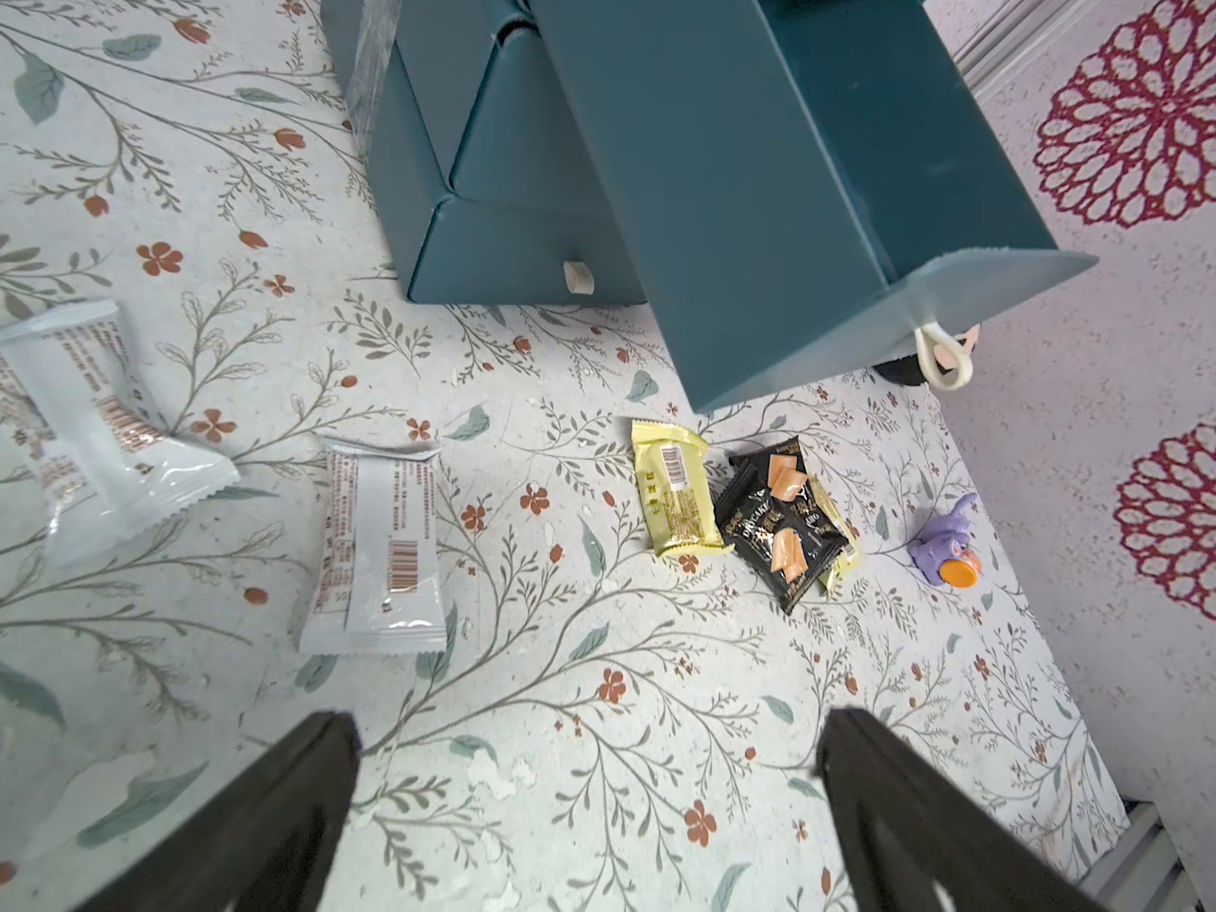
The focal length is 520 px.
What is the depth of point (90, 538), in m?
0.168
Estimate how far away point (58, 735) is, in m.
0.155
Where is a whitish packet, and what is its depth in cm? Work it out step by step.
Pixel: (53, 372)
Opposite edges: (17, 323), (150, 526)
Size in pixels = √((150 − 17)² + (526 − 323)²) = 243 px
Actual size ≈ 8.4 cm
Depth = focal length × actual size / size in pixels = 520 × 8.4 / 243 = 18.0 cm
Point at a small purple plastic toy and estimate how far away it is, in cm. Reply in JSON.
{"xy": [945, 558], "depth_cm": 43.0}
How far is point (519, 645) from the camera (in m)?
0.239
